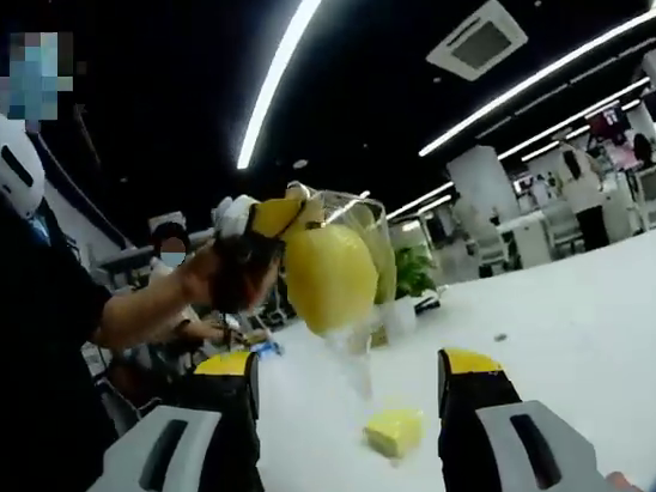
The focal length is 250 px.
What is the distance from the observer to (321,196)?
0.178 m

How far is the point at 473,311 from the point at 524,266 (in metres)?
2.502

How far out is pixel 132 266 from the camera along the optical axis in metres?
2.221

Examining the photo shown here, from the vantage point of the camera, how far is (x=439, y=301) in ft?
3.445

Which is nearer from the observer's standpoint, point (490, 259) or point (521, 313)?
point (521, 313)

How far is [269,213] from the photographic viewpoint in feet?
0.664

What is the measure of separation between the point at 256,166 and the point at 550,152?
613.9 centimetres

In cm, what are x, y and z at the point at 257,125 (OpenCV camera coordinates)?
(-71.3, -119.2, 224.9)

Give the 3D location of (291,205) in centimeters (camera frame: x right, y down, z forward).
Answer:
(-2.9, -3.2, 19.4)

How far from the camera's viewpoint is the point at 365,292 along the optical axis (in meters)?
0.151

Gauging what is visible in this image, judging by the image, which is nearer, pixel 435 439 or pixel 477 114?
pixel 435 439

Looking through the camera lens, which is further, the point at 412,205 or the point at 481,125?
the point at 412,205

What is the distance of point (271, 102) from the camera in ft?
6.534

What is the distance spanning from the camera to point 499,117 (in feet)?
11.896

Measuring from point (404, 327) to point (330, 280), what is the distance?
0.795 meters

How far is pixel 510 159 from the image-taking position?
458.5 cm

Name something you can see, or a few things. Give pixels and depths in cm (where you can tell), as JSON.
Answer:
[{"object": "clear plastic bag", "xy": [363, 229]}, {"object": "white tabletop", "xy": [584, 307]}, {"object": "rounded pale-yellow silicone block", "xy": [330, 275], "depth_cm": 14.5}]

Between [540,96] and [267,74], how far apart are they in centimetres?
480.7
